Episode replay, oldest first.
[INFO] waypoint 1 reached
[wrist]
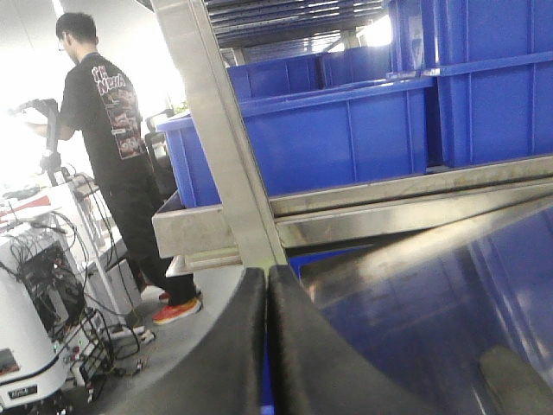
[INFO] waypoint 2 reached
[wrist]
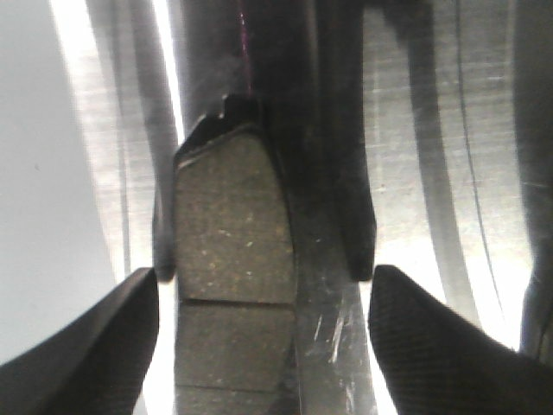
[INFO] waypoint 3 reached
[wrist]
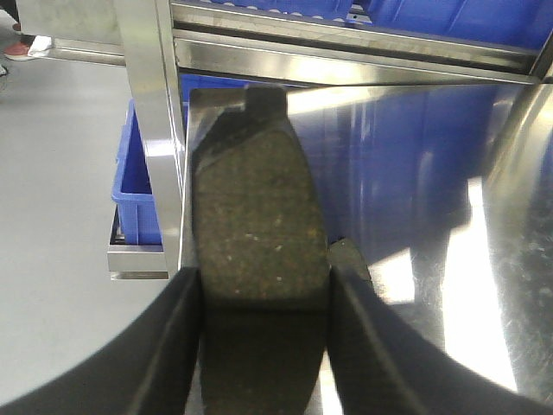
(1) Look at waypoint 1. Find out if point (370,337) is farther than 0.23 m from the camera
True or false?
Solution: True.
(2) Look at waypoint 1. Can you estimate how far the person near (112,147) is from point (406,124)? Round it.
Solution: 1.5 m.
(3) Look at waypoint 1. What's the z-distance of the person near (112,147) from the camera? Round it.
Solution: 1.9 m.
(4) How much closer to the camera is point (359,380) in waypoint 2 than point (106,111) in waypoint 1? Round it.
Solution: 1.7 m.
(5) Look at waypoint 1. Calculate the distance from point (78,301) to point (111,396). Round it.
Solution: 0.4 m.
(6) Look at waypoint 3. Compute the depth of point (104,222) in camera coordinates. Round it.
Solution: 1.4 m.
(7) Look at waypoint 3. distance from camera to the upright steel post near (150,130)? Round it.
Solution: 0.6 m.
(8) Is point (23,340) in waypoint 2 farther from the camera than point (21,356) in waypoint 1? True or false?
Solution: False.
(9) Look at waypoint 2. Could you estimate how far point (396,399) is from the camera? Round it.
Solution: 0.1 m.
